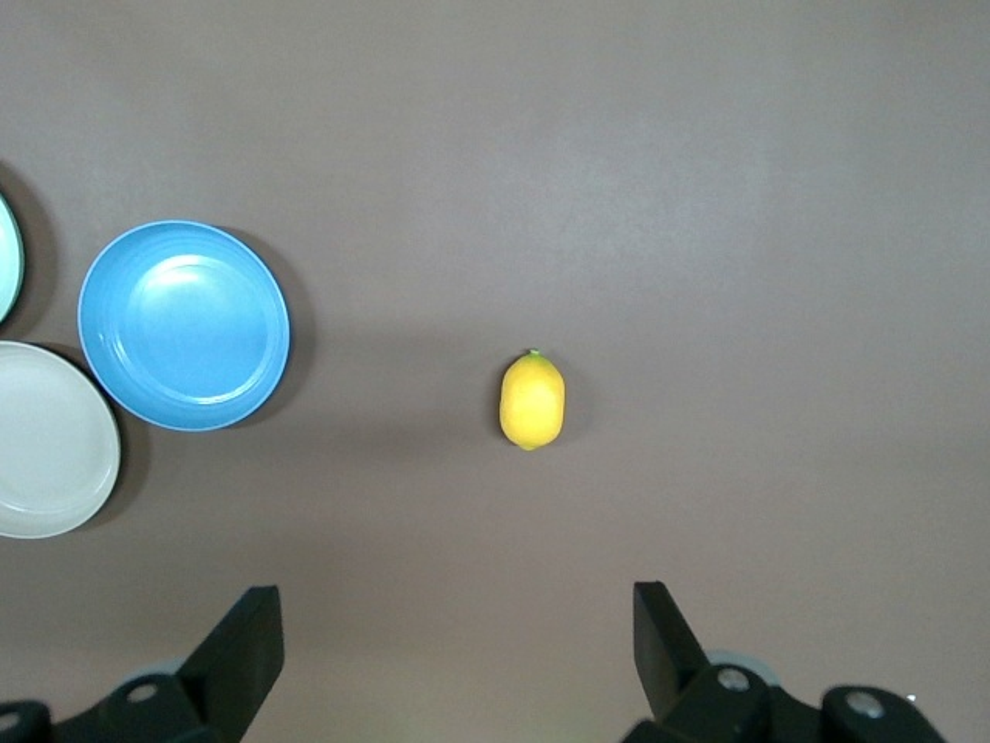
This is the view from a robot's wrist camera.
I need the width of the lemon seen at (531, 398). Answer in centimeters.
5.7 centimeters
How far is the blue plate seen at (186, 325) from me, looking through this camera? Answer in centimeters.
57.5 centimeters or so.
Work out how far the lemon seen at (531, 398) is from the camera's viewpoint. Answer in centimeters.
The camera is 52.3 centimeters from the lemon seen at (531, 398).
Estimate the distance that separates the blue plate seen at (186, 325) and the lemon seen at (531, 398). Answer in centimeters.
Roughly 34.1 centimeters in a straight line.
